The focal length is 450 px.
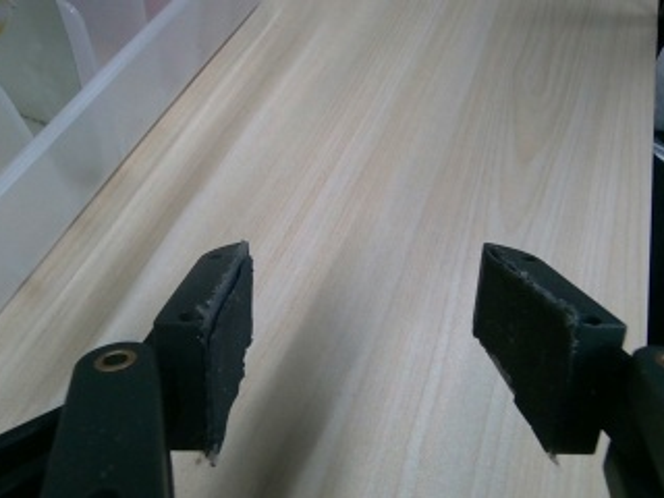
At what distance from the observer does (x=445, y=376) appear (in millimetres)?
159

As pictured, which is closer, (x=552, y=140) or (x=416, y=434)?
(x=416, y=434)

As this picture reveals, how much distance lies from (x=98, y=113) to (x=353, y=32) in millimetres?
150

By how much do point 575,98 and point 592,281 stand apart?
114 mm

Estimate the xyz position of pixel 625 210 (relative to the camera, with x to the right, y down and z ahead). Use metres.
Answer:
(0.142, -0.019, 0.218)

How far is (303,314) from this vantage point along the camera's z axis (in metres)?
0.16

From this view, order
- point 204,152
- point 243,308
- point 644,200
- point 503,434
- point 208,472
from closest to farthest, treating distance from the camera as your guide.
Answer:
1. point 243,308
2. point 208,472
3. point 503,434
4. point 204,152
5. point 644,200

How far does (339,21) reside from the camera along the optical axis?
0.23m

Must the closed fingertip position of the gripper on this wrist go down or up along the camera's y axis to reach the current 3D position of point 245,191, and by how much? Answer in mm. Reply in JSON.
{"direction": "up", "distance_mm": 29}

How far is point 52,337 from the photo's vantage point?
0.14m

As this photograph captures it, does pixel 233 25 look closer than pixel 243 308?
No

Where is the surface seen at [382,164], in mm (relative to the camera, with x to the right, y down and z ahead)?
(22, -37, 196)

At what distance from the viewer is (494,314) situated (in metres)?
0.09

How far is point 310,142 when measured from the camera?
192mm

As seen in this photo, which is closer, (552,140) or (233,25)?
(233,25)

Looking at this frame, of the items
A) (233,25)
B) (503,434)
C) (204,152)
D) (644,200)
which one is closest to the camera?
(503,434)

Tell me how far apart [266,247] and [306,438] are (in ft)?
0.22

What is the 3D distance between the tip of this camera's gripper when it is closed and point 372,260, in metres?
0.06

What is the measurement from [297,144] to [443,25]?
0.414 feet

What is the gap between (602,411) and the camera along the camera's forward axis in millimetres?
72

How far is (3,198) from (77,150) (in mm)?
29

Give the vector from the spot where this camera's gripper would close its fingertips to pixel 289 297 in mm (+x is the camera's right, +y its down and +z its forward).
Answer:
(-24, 11, 46)

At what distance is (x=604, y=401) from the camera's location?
7.1cm

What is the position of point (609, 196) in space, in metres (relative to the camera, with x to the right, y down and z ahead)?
(0.135, -0.026, 0.221)

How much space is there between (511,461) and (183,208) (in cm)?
14.4

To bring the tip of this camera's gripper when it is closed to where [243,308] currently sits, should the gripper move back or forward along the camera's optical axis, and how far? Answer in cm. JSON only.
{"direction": "back", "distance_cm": 1.9}

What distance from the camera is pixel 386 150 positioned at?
0.656 feet
